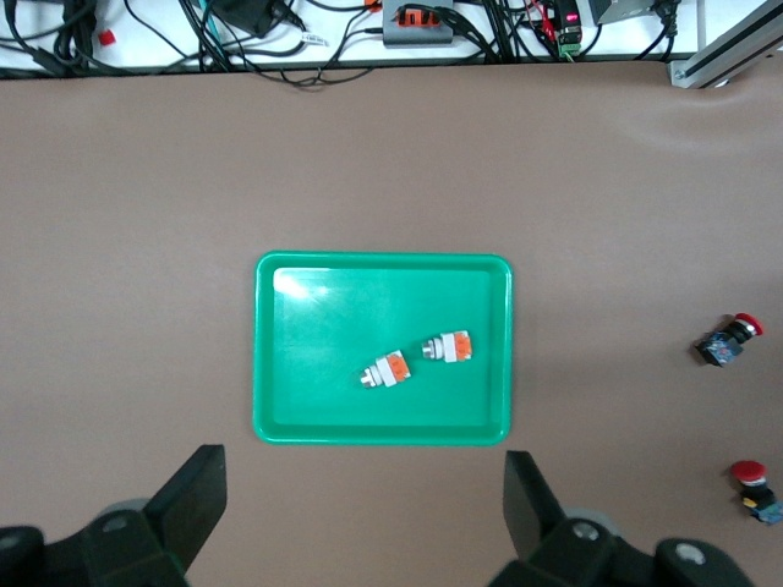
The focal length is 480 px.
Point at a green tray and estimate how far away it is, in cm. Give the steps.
Position in the image: (333, 311)
Opposite edges: (255, 347), (511, 350)
Size in the image = sqrt((511 - 255)^2 + (350 - 347)^2) = 256 px
True size: about 33.6 cm
Distance from the camera = focal length * true size / size in the image = 480 * 33.6 / 256 = 63.0 cm
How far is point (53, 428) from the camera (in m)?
0.628
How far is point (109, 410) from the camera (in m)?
0.631
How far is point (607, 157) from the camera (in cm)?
65.4
